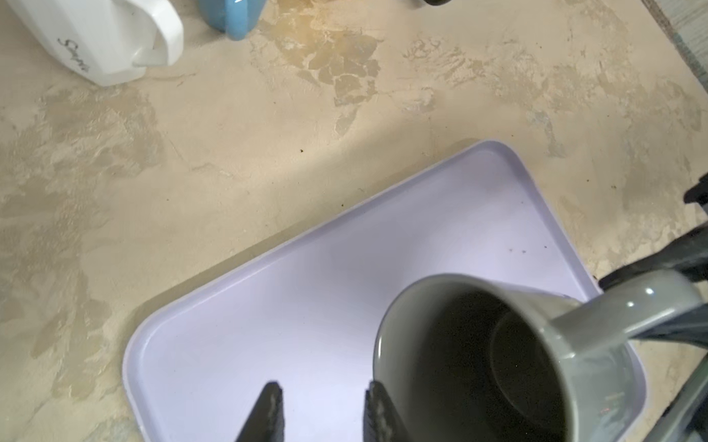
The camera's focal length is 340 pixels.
Query: So how far is the point at (68, 35) from the point at (648, 75)? Give it in meters.
Result: about 0.644 metres
Query: Report the depth value at the point at (648, 75). Give it in meters.
Result: about 0.485 metres
Query: What's the length of the vector from the point at (308, 436) to the point at (468, 3)? Give it in meters.
Result: about 0.452 metres
Query: How far from the camera would you say the point at (68, 35) is? Give it in meters.
Result: about 0.191 metres
Query: How far does the point at (667, 383) sit from the point at (542, 104)? Give it in meters.
Result: about 0.289 metres
